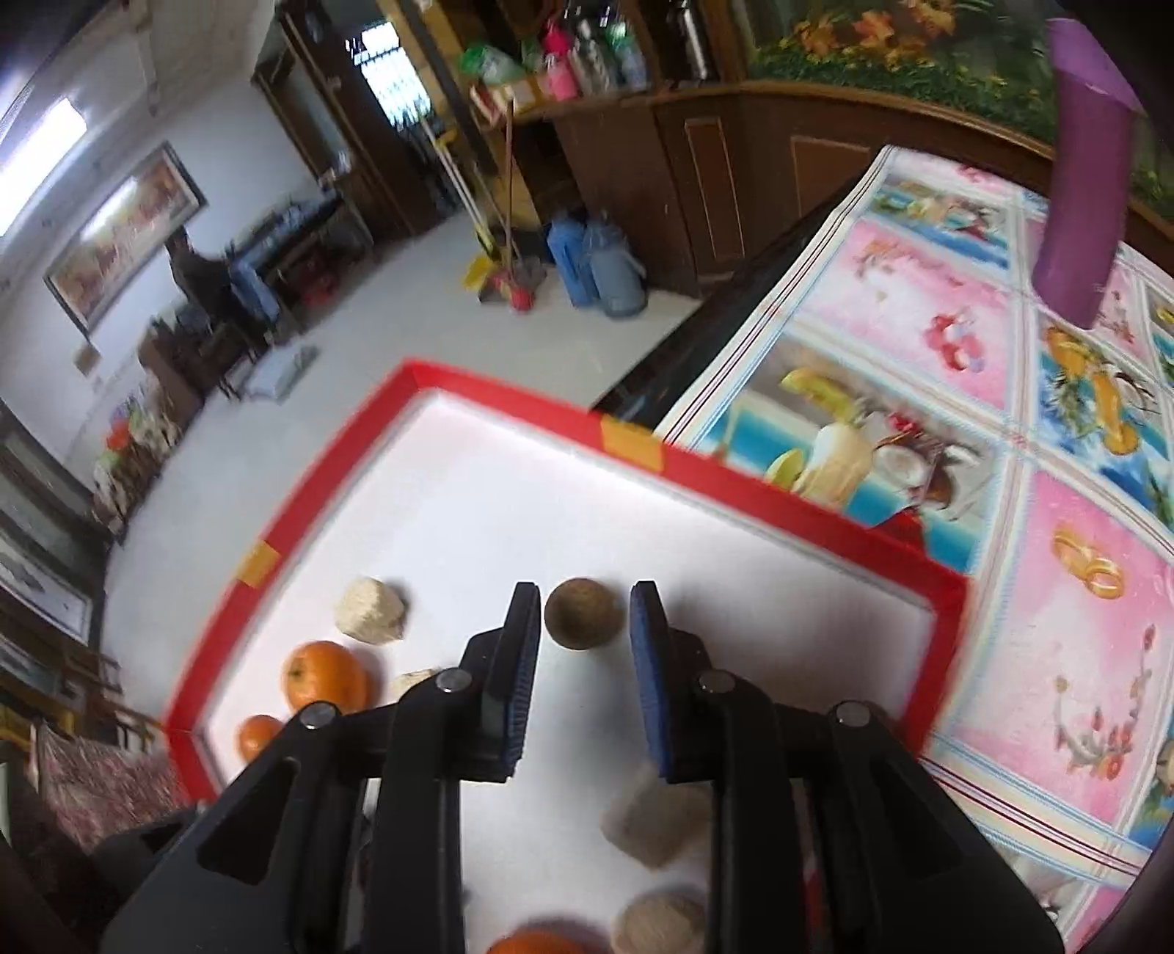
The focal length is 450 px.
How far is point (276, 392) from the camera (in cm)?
224.1
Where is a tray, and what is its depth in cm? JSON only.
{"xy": [734, 485], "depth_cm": 14.0}
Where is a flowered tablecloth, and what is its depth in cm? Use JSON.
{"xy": [954, 368], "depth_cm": 16.6}
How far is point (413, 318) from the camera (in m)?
2.115
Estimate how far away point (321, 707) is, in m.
0.066
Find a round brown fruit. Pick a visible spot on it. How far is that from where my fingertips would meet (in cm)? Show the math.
Where the fingertips would meet: at (585, 608), depth ≈ 12.9 cm
Round brown fruit: at (582, 613), depth ≈ 13.5 cm
Forward = object depth - fingertip depth = 13.5 - 12.9 = 0.6 cm
Right of the fingertips ≈ -0.1 cm
Down from the fingertips ≈ 0.3 cm
Total distance = √(forward² + right² + down²) = √(0.6² + (-0.1)² + 0.3²) = 0.7 cm
